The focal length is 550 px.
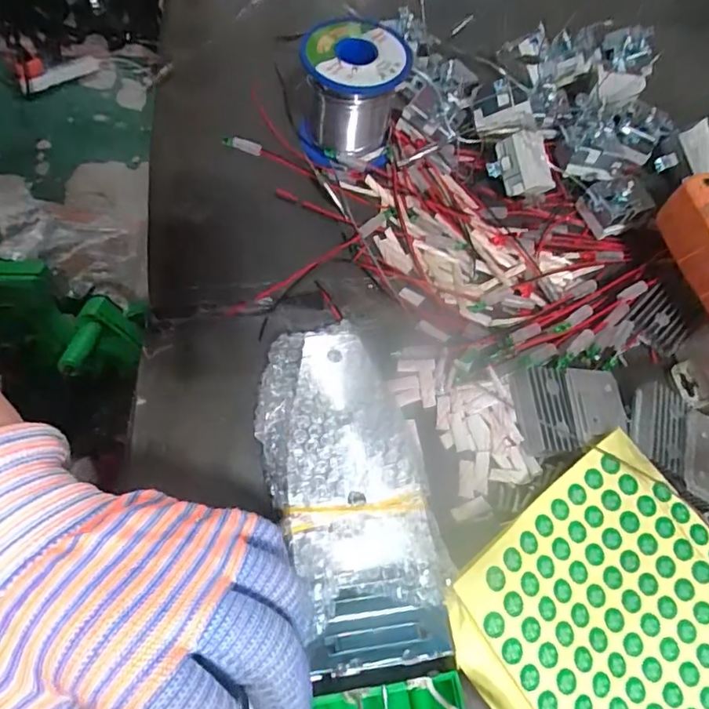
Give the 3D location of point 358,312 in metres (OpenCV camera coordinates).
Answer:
(0.002, -0.024, 0.311)

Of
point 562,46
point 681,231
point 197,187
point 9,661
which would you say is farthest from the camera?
point 562,46

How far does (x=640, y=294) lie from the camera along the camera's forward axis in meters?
0.327

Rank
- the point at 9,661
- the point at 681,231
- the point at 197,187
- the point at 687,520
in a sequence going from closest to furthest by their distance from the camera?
the point at 9,661 → the point at 687,520 → the point at 681,231 → the point at 197,187

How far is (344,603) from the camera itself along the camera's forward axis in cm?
21.4

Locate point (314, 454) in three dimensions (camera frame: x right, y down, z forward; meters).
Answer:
(-0.018, 0.045, 0.249)

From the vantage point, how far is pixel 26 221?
94.7 centimetres

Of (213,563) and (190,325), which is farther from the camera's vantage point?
(190,325)

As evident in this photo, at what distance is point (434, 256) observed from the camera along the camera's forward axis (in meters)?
0.334

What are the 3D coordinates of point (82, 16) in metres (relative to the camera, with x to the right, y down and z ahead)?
(-0.846, -1.053, 1.706)

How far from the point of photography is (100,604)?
16.0cm

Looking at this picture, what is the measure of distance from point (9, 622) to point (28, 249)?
90.0cm

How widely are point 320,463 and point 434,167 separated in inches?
8.74

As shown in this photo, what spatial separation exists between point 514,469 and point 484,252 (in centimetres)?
13.6

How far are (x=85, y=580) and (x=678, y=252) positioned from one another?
0.322 m

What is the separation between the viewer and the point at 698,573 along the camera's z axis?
25.0 centimetres

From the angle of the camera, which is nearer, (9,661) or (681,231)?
(9,661)

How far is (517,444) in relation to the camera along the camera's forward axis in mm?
278

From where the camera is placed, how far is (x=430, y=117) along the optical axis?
36.0 centimetres

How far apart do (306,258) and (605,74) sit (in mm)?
266

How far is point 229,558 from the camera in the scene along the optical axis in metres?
0.191

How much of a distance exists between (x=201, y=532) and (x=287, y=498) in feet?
0.172

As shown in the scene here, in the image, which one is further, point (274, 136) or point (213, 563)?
point (274, 136)
